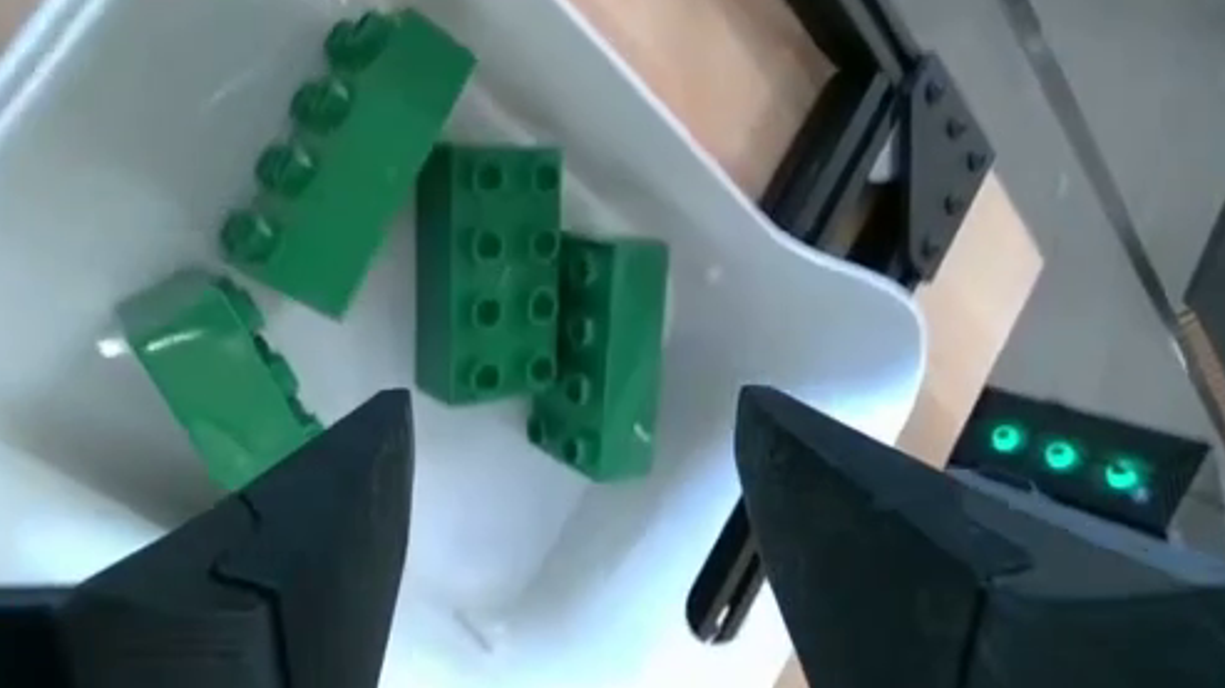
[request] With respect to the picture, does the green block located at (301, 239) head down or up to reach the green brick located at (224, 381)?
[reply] down
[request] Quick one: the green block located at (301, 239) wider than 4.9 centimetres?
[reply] no
